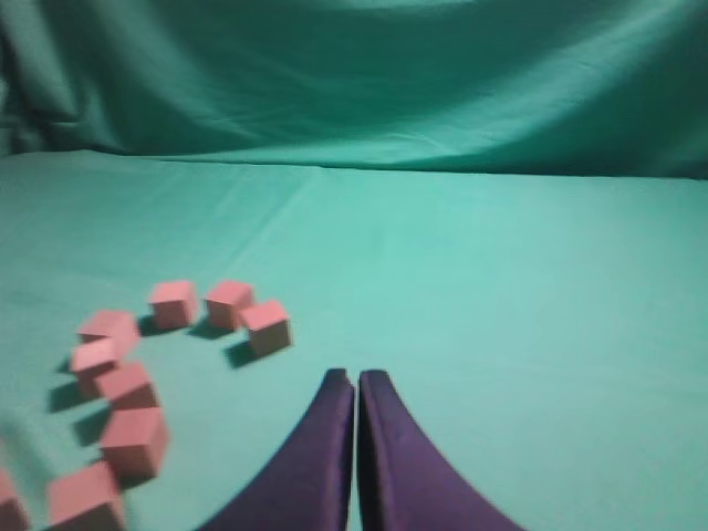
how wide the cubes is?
3.2 centimetres
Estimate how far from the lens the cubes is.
41.5 centimetres
